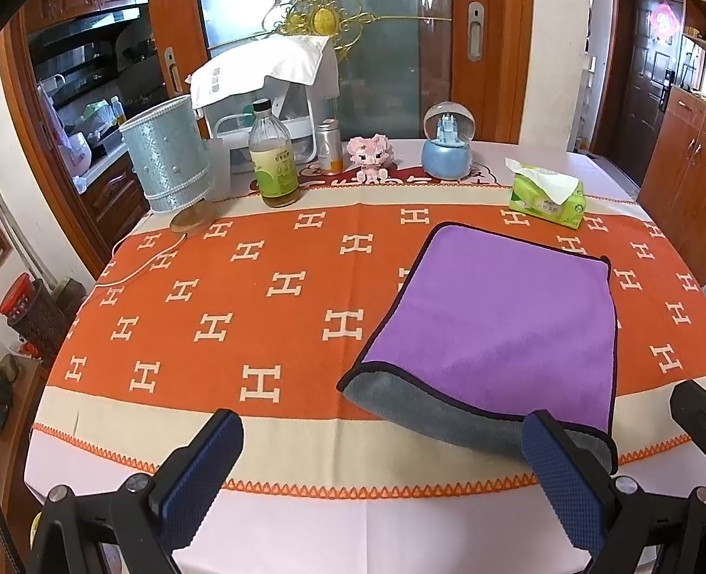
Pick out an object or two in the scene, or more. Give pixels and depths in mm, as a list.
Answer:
- purple towel (494,325): 359 mm
- orange H-patterned tablecloth (219,298): 445 mm

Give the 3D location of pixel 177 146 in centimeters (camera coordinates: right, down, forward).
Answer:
(-28.8, -23.4, 45.4)

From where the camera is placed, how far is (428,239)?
470mm

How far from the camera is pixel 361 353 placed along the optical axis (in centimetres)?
35.5

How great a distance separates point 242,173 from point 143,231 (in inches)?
10.44

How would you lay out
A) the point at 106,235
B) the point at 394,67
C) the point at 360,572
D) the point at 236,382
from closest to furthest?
1. the point at 360,572
2. the point at 236,382
3. the point at 394,67
4. the point at 106,235

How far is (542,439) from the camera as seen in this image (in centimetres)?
8.7

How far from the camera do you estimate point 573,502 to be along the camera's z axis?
6.1 cm

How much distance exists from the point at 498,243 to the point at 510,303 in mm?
119

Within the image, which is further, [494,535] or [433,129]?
[433,129]

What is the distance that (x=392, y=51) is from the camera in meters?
0.675

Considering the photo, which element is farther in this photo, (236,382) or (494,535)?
(236,382)

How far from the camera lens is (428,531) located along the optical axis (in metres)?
0.222

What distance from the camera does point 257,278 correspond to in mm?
464

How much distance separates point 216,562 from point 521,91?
1.041 m

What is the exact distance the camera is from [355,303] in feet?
1.351

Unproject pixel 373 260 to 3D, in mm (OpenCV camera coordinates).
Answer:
(28, -38, 465)

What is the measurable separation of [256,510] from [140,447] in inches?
6.61
